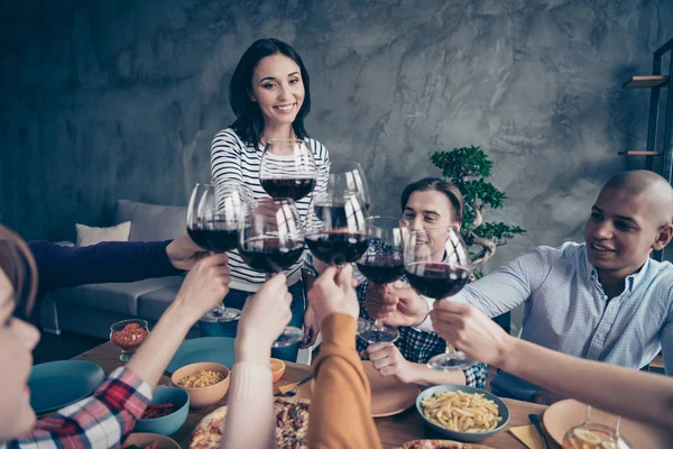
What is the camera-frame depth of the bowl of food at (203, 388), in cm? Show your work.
Opposite edges: (170, 380), (230, 380)
Actual span parallel to the image plane ≈ 15.4 cm
Span in pixels = 230 − 170 = 60 px
Focal length ≈ 430 px
Distance from the camera = focal length × actual span / span in pixels = 430 × 15.4 / 60 = 110.4 cm
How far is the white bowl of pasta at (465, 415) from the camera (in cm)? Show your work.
Opposite edges: (416, 408), (509, 419)
Actual span parallel to the image plane ≈ 21.8 cm
Span in pixels = √((509 − 416)² + (419 − 408)²) = 94 px
Distance from the camera = focal length × actual span / span in pixels = 430 × 21.8 / 94 = 99.7 cm
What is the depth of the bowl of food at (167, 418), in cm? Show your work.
Opposite edges: (178, 387), (153, 433)
Actual span parallel to the image plane ≈ 11.9 cm
Span in pixels = √((178 − 153)² + (433 − 387)²) = 52 px
Distance from the camera = focal length × actual span / span in pixels = 430 × 11.9 / 52 = 98.4 cm
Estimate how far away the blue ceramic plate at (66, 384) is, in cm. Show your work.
Opposite edges: (30, 396), (104, 371)
Actual span parallel to the image plane ≈ 21.1 cm
Span in pixels = √((104 − 30)² + (396 − 371)²) = 78 px
Distance from the camera = focal length × actual span / span in pixels = 430 × 21.1 / 78 = 116.3 cm
